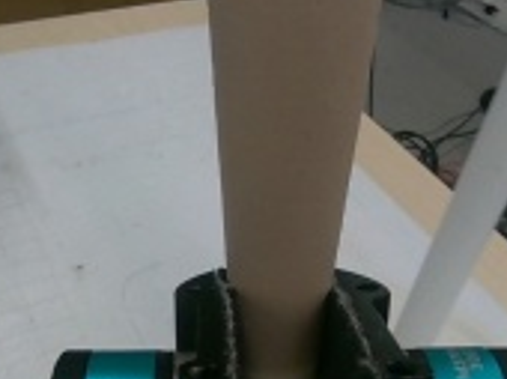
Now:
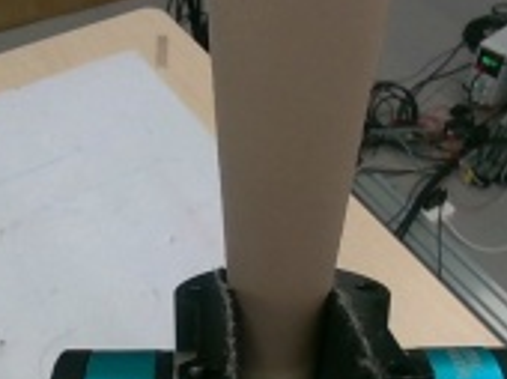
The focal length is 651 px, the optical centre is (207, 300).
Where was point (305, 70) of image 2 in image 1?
moved
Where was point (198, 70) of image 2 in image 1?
hidden
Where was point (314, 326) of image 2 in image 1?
on the gripper
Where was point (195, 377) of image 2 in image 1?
on the gripper
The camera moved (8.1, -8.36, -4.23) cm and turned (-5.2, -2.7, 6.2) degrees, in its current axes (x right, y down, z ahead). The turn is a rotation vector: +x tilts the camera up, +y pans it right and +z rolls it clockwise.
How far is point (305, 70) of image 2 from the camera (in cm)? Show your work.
In image 1: it moved, so can't triangulate
Depth ≈ 6.7 cm
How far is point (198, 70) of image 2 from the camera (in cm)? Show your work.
In image 1: hidden, so can't triangulate
Depth ≈ 69.6 cm
